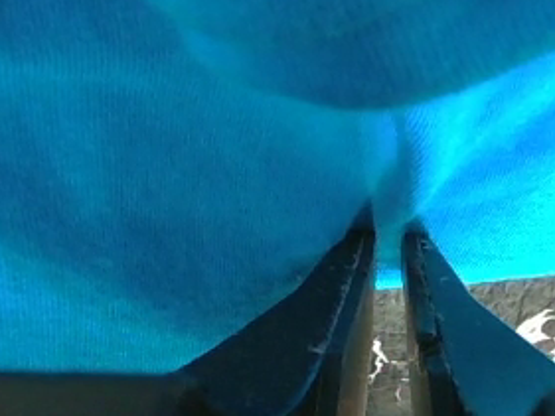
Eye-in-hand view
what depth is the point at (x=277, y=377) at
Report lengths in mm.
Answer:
80 mm.
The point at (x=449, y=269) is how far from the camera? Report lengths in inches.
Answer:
4.7 in.
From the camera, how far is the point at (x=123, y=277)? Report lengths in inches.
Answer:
4.5 in.
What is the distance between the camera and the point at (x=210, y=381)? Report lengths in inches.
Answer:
3.1 in.
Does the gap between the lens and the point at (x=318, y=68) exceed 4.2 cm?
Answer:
Yes.
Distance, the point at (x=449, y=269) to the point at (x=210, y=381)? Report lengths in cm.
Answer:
5.2 cm.
